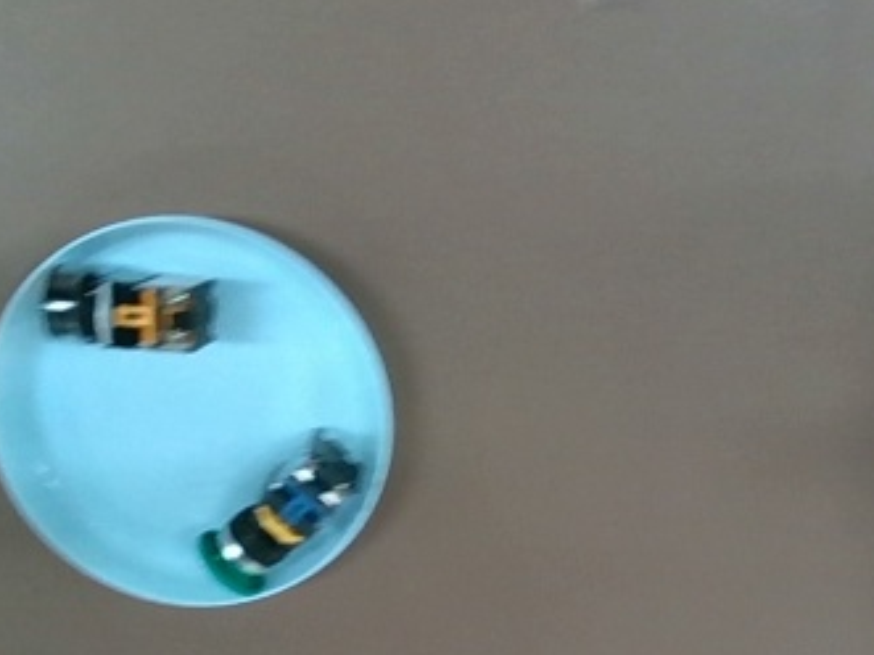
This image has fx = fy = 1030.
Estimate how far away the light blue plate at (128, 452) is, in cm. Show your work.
Actual size ≈ 18.1 cm
Edges: (187, 217), (187, 603)
Apparent size = 603 − 217 = 386 px
Distance from the camera = focal length × actual size ÷ apparent size = 1030 × 18.1 ÷ 386 = 48.3 cm
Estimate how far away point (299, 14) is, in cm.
43.0
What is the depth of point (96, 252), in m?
0.447
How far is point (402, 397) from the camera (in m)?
0.477
